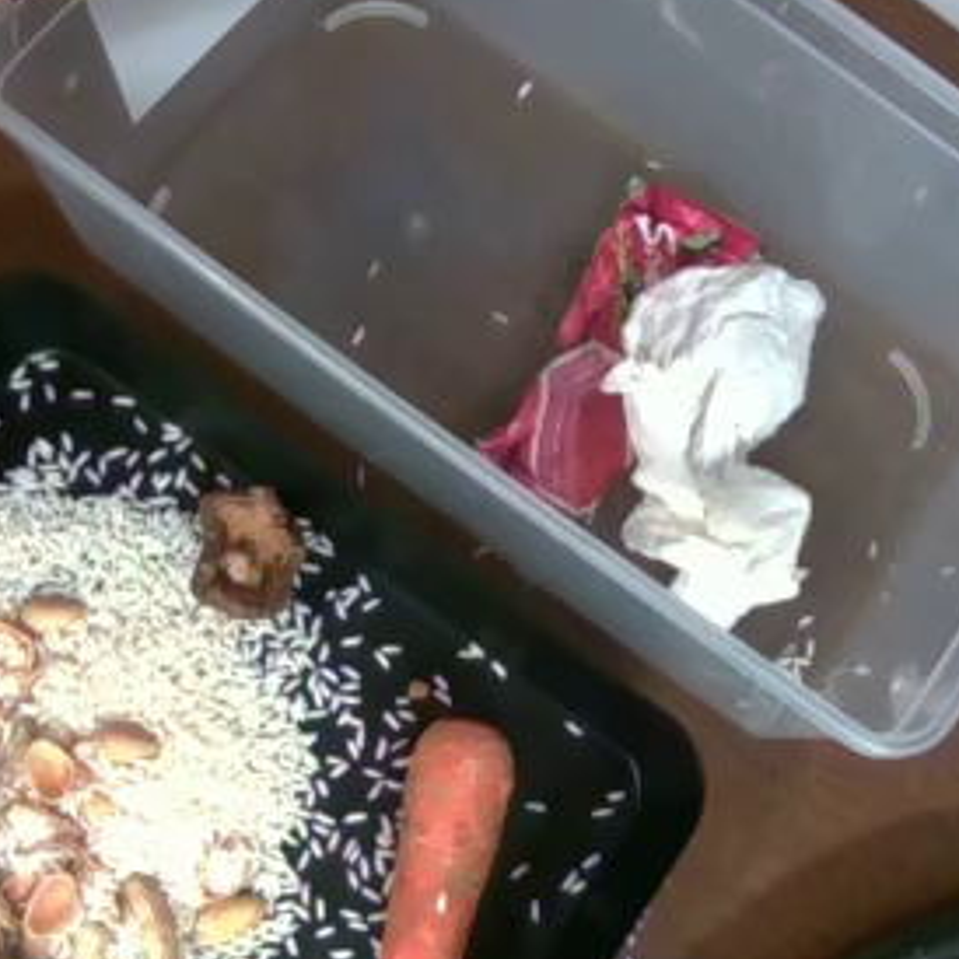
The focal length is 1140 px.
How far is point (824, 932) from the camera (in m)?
0.371
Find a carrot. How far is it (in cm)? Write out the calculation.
Pixel: (435, 922)
Edge pixels: (385, 929), (467, 943)
Size in the image = sqrt((467 - 385)**2 + (943 - 929)**2) = 83 px
Physical size ~ 2.4 cm
Distance from the camera = focal length * physical size / size in the image = 1140 * 2.4 / 83 = 33.0 cm
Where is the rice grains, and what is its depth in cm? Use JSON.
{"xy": [85, 698], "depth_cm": 34.7}
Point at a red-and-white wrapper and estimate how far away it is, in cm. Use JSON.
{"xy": [607, 351], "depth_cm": 39.2}
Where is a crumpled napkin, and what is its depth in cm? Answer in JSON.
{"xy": [719, 418], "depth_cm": 38.6}
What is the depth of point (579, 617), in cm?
38.5
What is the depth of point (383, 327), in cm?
40.1
